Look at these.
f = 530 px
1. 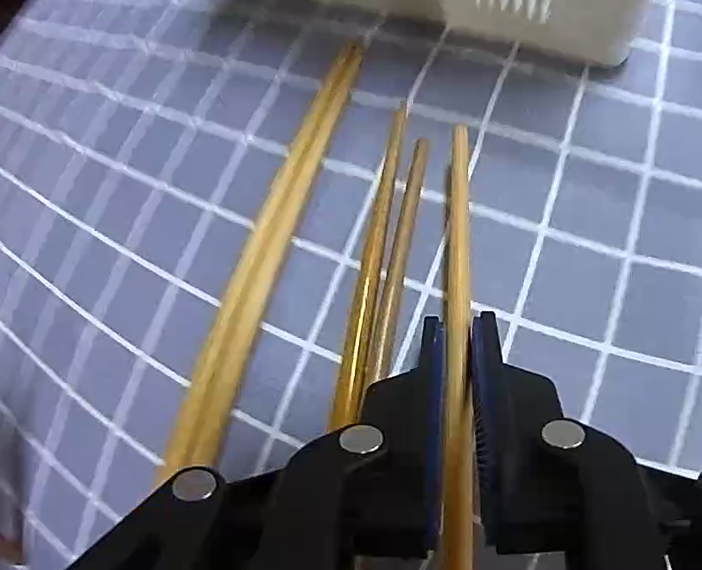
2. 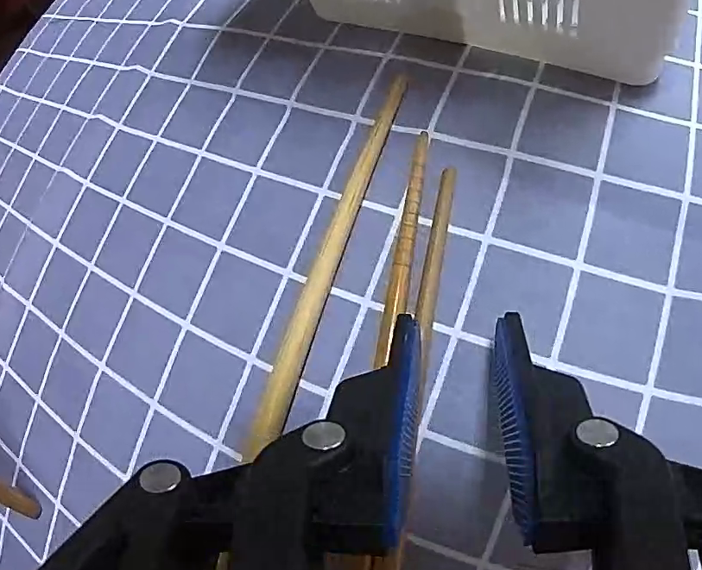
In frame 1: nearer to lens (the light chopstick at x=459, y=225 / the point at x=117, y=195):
The light chopstick at x=459, y=225.
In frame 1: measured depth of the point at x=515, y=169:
0.152 meters.
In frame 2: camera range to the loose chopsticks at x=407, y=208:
0.152 meters.
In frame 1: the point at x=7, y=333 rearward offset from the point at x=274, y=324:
0.030 meters.
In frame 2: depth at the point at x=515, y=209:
0.143 meters.
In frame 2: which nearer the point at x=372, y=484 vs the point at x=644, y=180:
The point at x=372, y=484.
